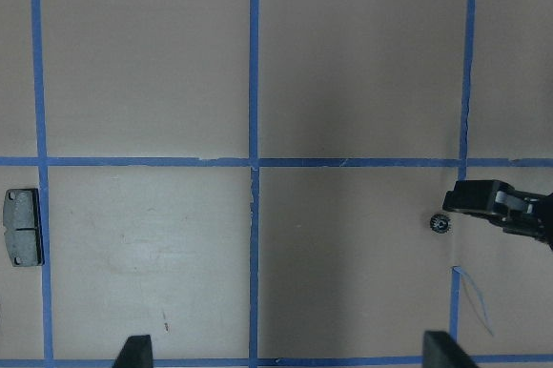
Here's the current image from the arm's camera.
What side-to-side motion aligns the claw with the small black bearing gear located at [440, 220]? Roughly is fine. 205 millimeters right
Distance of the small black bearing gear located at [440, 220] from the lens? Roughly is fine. 514 millimeters
